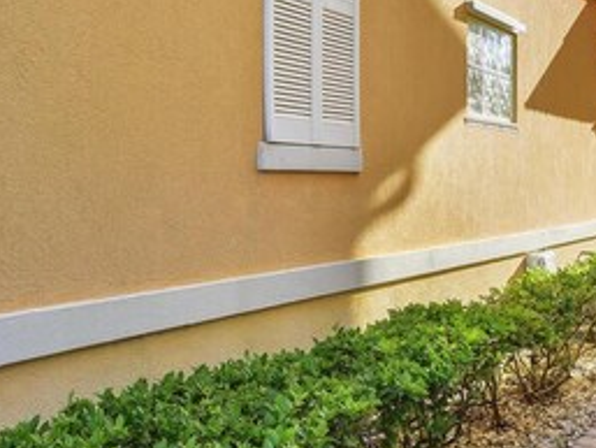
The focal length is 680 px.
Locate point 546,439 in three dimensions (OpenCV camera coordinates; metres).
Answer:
(1.77, 1.53, 5.08)

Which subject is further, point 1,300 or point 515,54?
point 515,54

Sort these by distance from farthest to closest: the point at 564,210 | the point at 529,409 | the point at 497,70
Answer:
the point at 564,210
the point at 497,70
the point at 529,409

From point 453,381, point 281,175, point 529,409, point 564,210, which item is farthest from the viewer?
point 564,210

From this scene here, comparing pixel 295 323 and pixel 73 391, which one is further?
pixel 295 323

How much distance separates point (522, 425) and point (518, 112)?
3690 millimetres

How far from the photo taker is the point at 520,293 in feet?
18.6

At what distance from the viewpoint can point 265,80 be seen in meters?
4.16

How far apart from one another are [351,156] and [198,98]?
1472mm

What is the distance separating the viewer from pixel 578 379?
257 inches

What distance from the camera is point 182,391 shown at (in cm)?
309

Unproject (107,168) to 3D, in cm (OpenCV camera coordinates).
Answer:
(-94, -28, 332)

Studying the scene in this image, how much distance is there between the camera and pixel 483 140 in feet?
22.3

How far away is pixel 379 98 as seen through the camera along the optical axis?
5.22 meters

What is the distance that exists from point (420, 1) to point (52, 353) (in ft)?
13.8

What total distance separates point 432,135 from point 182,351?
3.13m

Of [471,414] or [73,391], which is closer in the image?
[73,391]

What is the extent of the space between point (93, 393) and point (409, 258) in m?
3.06

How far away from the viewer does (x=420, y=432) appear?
3.64m

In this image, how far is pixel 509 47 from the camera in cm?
744

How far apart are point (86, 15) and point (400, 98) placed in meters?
2.95

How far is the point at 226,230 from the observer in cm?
400

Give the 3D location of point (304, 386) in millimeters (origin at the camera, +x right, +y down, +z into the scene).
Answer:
(28, 719, 3125)
